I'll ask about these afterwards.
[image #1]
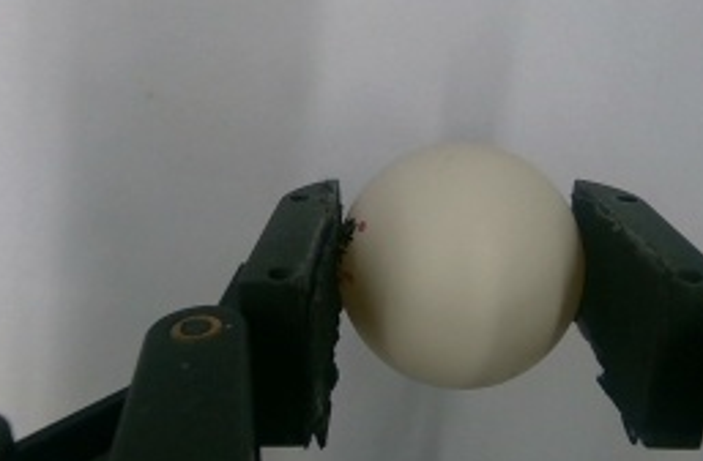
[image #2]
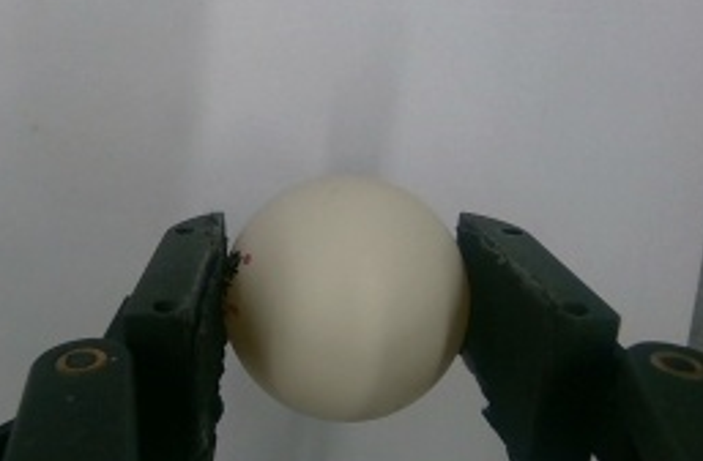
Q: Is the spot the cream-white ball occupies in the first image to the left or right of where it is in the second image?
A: Right.
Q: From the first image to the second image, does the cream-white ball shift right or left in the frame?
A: Left.
